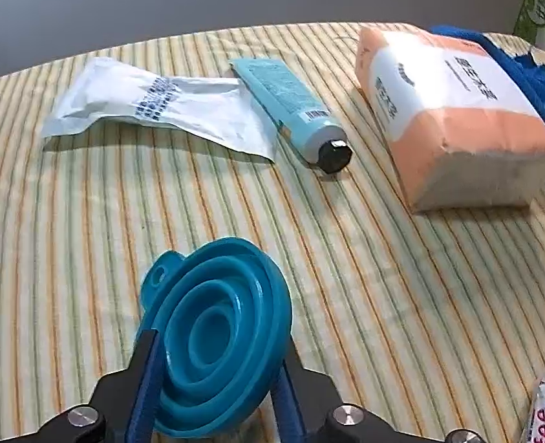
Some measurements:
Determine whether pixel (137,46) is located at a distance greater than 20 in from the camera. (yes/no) no
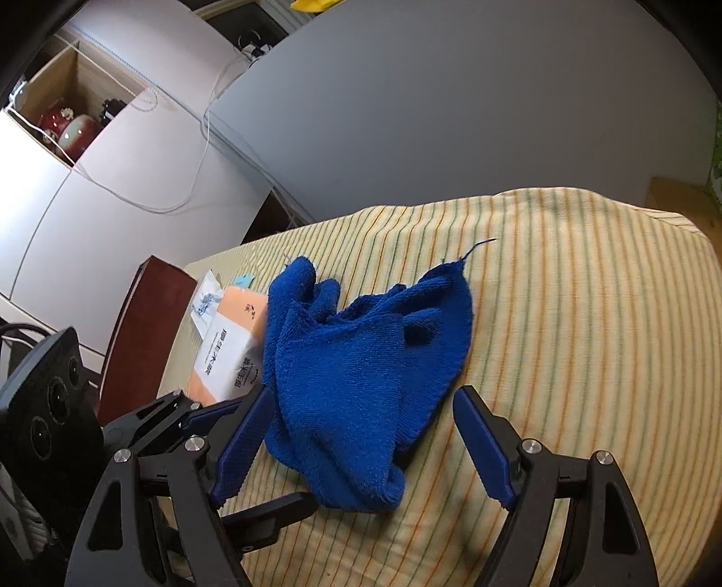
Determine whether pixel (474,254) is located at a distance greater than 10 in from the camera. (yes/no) no
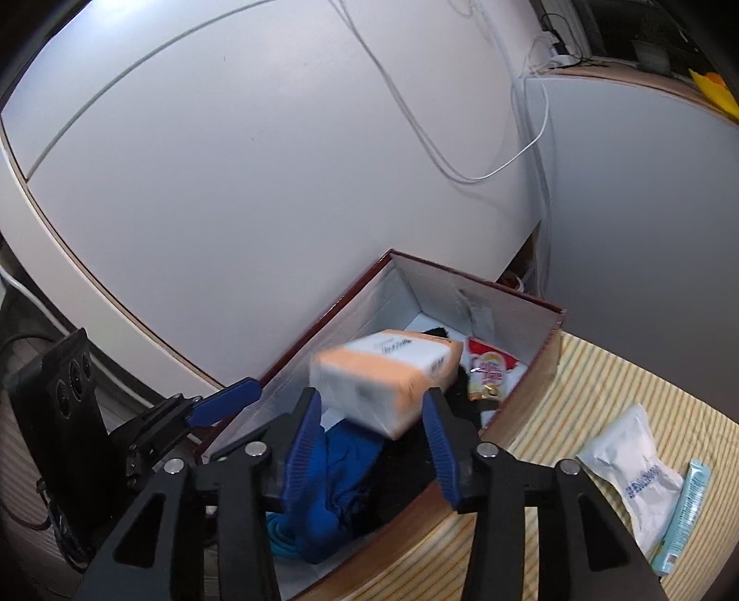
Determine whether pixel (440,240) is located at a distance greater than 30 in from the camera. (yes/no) no
